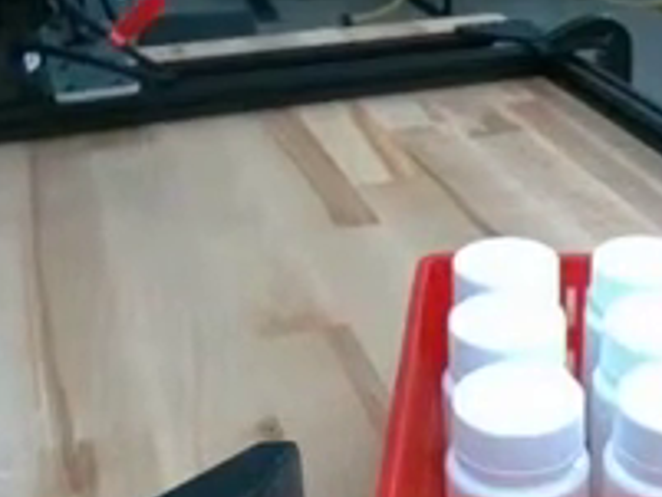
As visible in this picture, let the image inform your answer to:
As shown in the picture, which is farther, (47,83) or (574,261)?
(47,83)

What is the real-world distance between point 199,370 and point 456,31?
454mm

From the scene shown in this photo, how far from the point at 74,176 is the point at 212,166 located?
0.077 m

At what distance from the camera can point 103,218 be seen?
59.7cm

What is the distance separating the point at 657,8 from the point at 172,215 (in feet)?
13.460

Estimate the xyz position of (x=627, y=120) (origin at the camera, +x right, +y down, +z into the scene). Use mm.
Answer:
(190, -83, 673)

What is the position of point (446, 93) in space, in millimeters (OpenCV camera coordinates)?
(83, -109, 761)

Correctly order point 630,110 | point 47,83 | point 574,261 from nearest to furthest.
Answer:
point 574,261 < point 630,110 < point 47,83

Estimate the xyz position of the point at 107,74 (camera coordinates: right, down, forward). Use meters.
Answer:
(-0.142, -0.114, 0.758)

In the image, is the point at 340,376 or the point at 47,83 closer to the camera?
the point at 340,376

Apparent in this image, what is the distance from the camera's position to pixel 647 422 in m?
0.267

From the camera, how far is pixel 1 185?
651 millimetres

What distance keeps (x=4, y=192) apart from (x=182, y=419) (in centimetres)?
26.7

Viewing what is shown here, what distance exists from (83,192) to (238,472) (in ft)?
1.805

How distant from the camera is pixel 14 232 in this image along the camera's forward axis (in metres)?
0.592

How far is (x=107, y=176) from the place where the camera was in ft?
2.158

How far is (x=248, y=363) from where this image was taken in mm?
452

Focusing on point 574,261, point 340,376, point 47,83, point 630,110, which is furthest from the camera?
point 47,83

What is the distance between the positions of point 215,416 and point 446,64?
425 millimetres

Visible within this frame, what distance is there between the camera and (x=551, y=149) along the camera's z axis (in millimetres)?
648

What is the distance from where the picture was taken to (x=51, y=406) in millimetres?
437

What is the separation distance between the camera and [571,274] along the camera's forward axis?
38.0 centimetres
